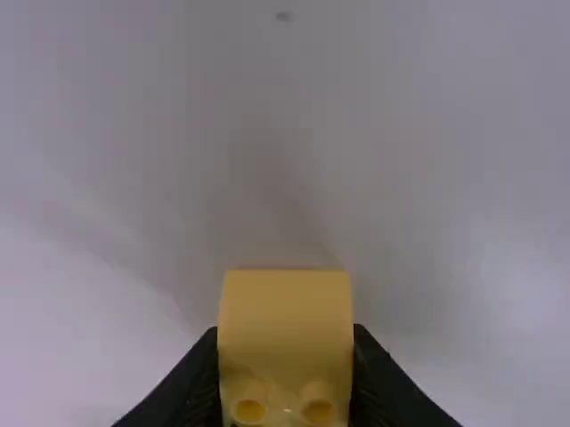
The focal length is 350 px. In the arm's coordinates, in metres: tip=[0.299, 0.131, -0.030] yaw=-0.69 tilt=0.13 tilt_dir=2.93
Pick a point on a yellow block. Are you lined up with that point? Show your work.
Yellow block: pixel (285, 330)
Where the gripper would land: (288, 345)
Error right in the picture ≈ 0.001 m
Error up in the picture ≈ 0.016 m
Picture right, in the arm's axes = (cos(yaw), sin(yaw)) = (cos(-0.69), sin(-0.69)) = (0.771, -0.637)
Picture up, in the arm's axes = (-sin(yaw), cos(yaw)) = (0.637, 0.771)
Move = error right · picture right + error up · picture up = 0.001 · (0.771, -0.637) + 0.016 · (0.637, 0.771) = (0.011, 0.012) m
Goal = tip + move = (0.299, 0.131) + (0.011, 0.012) = (0.310, 0.143) m
Distance to move = √(0.011² + 0.012²) = 0.016 m
Lined up (within 0.02 m)? 0.016 < 0.02, so yes
